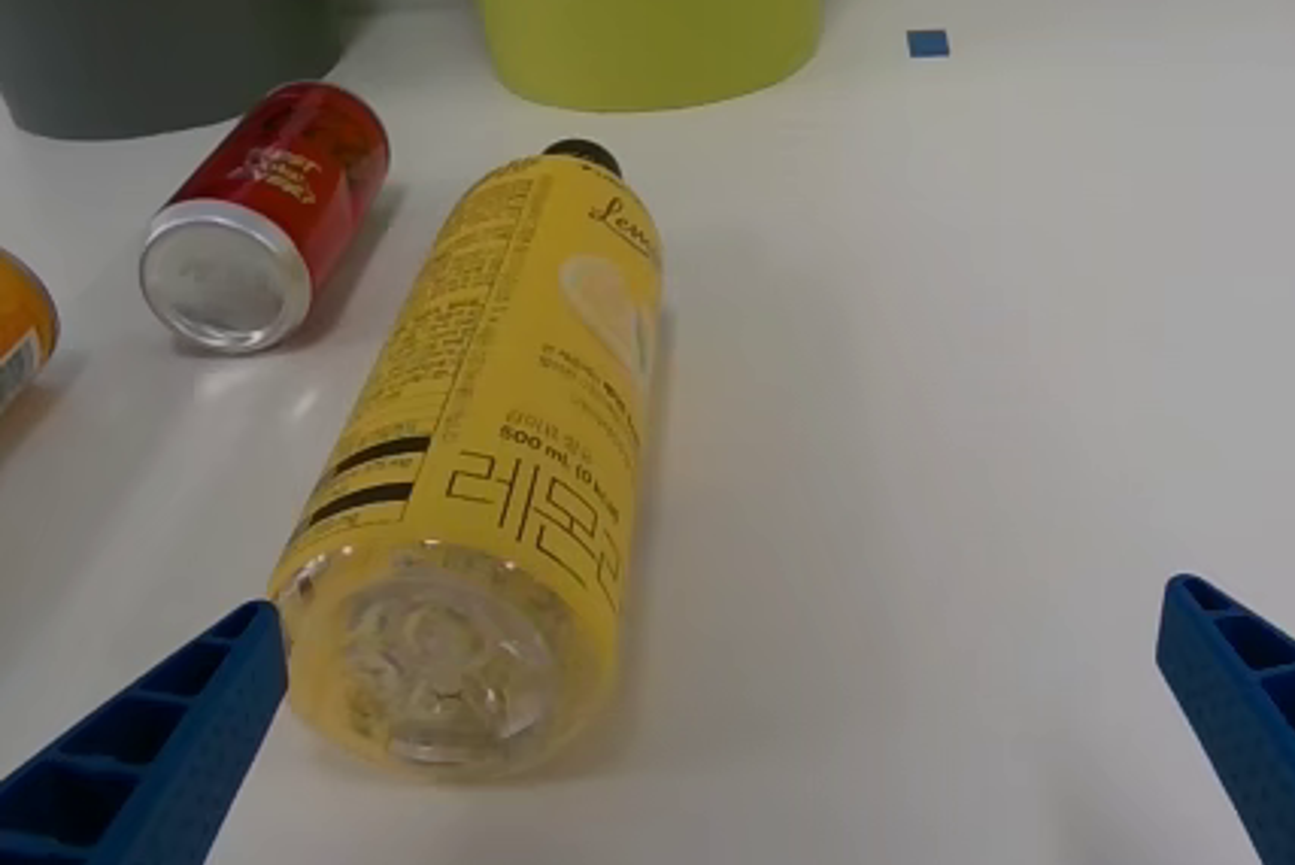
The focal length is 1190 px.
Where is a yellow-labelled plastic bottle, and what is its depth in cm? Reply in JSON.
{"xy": [468, 556], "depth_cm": 19.7}
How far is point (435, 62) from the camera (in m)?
0.599
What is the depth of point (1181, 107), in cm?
48.8
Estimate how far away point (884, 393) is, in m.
0.332
